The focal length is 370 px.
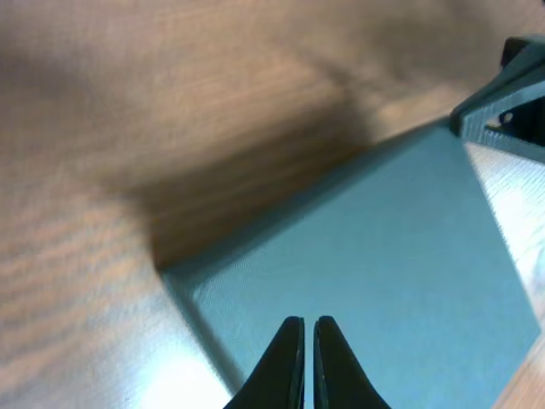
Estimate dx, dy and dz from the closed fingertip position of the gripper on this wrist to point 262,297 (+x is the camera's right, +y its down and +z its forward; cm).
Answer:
(-1.2, 0.8, 7.5)

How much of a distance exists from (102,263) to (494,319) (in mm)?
253

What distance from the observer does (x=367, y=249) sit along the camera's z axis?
0.198 meters

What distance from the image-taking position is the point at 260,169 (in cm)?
26.8

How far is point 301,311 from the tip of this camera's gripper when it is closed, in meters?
0.085

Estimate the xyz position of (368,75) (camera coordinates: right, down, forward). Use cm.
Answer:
(8.5, -11.4, 32.0)

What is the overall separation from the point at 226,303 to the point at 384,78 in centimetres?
25.9

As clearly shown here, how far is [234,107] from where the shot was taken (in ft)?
0.868

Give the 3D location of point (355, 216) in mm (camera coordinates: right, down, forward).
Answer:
(46, 6, 198)

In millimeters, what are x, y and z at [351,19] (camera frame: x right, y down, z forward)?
(70, -163, 319)

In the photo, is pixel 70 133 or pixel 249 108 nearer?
pixel 70 133

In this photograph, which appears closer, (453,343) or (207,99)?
(453,343)

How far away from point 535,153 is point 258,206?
0.180 m

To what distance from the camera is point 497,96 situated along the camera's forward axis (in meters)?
0.194

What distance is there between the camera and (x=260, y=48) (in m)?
0.278

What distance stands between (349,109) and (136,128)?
16.8 centimetres

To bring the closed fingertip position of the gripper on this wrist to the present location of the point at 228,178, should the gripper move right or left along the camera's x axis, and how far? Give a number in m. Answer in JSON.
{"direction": "left", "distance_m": 0.037}

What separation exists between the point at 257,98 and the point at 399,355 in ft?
0.641

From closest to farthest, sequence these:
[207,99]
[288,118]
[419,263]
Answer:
[419,263]
[207,99]
[288,118]

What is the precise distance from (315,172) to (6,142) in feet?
0.629

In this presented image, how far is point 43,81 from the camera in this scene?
0.218m

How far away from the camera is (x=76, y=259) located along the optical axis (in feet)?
0.707

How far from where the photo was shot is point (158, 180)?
238 mm

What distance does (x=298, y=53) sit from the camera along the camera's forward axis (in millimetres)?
291

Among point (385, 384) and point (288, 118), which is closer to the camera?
point (385, 384)

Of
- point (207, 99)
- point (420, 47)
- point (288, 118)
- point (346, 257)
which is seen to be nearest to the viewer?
point (346, 257)

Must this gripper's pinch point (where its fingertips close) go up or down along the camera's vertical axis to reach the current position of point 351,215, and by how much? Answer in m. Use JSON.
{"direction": "up", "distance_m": 0.028}
